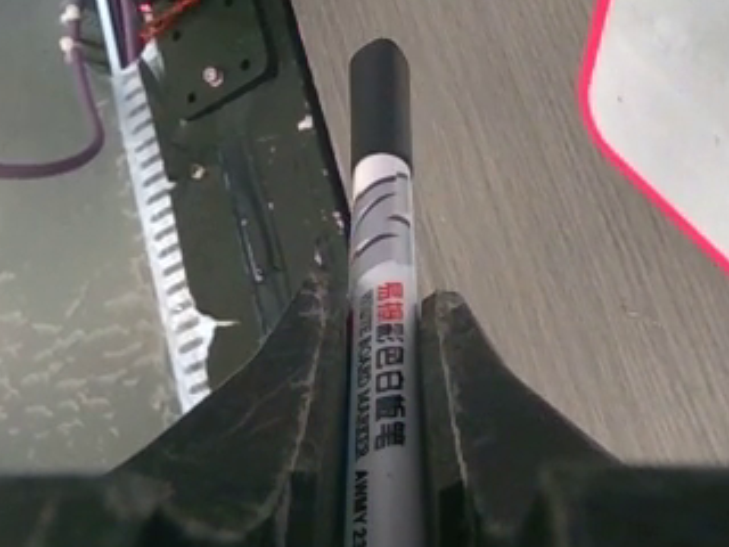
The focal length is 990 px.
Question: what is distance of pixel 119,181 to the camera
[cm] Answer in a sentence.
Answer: Along the camera's viewing axis, pixel 119,181 is 57.7 centimetres out.

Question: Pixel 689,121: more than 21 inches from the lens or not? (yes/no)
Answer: no

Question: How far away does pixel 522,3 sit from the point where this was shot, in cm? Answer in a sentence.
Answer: The camera is separated from pixel 522,3 by 44.2 centimetres.

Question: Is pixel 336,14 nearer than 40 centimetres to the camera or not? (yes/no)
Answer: no

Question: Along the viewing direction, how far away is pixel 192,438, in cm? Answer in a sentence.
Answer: Pixel 192,438 lies at roughly 8.9 centimetres from the camera.

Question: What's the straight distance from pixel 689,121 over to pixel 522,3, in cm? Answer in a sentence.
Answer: A string stretched from pixel 689,121 to pixel 522,3 would measure 12.9 centimetres.

